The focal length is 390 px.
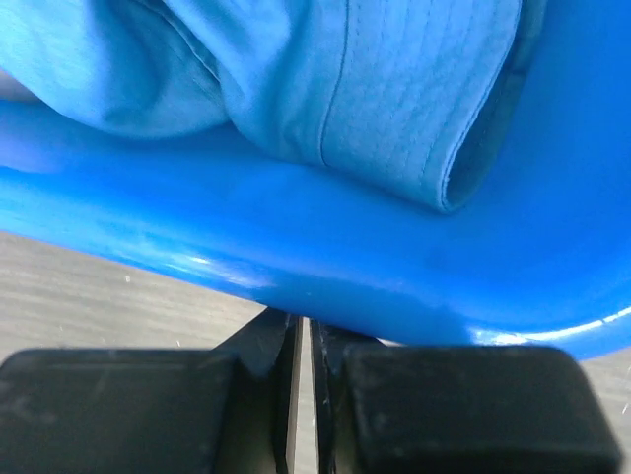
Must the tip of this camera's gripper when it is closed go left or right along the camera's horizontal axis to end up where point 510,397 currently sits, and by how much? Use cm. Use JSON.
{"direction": "right", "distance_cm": 1.9}

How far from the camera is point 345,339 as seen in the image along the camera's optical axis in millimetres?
88

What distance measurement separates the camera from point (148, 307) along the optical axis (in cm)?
25.6

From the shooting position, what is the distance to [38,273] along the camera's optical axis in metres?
0.270

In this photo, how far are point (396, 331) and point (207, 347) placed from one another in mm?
190

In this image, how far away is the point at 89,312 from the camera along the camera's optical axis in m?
0.269

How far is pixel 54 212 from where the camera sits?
110 millimetres

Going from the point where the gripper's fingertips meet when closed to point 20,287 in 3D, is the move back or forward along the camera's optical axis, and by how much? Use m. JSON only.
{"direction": "forward", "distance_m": 0.129}

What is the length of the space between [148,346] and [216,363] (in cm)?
25.5

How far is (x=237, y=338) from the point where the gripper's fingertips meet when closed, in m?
0.062

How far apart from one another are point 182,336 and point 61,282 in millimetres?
96

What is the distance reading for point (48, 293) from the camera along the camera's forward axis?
27.3 centimetres

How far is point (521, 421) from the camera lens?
0.031 metres

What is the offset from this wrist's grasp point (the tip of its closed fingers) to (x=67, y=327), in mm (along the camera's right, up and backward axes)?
(-174, -44, -128)

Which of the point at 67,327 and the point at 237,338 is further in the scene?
the point at 67,327

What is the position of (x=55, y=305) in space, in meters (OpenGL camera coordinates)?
(-0.182, -0.046, -0.275)

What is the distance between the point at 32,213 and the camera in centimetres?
11.0

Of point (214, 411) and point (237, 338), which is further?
point (237, 338)

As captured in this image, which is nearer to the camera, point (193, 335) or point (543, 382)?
point (543, 382)

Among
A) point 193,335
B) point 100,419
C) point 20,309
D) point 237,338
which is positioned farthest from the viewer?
point 20,309

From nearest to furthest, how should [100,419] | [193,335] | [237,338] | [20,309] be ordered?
[100,419] < [237,338] < [193,335] < [20,309]

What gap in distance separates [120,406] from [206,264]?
0.070 meters

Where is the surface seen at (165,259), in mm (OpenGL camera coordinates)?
(-39, -5, -103)

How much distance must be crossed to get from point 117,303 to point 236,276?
0.200 meters

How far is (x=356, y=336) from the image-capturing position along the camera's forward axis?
0.301 feet

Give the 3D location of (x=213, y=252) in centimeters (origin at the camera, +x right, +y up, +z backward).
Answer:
(-2.5, -0.3, -10.1)

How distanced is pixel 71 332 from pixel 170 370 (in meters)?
0.299
